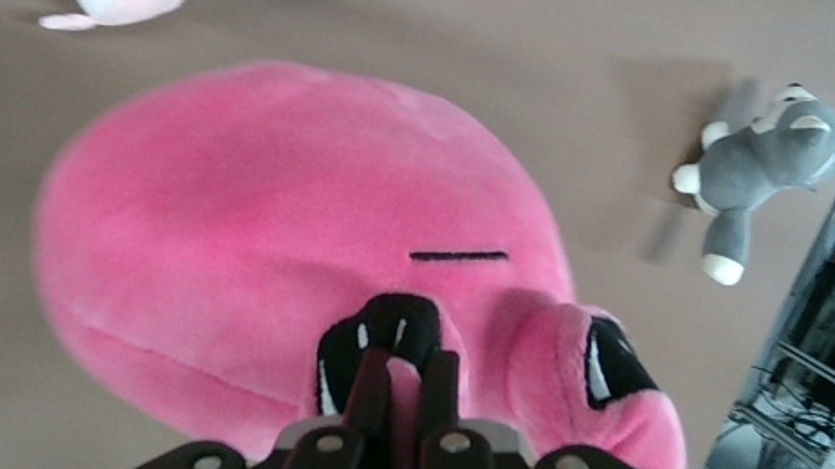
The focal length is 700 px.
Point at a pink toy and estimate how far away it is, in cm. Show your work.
Position in the image: (228, 224)
Endpoints: (37, 243), (571, 282)
Apparent span = √((571 − 37)² + (282 − 243)²) = 535 px
Actual span ≈ 15.6 cm
Depth = focal length × actual span ÷ apparent span = 700 × 15.6 ÷ 535 = 20.4 cm
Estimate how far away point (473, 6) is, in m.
0.697
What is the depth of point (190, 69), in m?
0.572
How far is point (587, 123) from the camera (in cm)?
82.7
